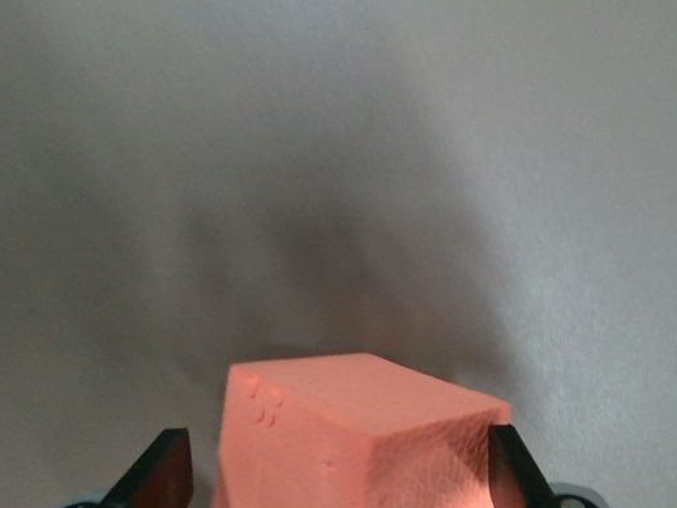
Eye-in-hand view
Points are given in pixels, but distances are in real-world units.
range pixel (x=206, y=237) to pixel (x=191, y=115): 0.048 m.
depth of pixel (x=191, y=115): 0.200 m.
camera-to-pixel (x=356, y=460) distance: 0.117 m.
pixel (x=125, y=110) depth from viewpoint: 0.205 m.
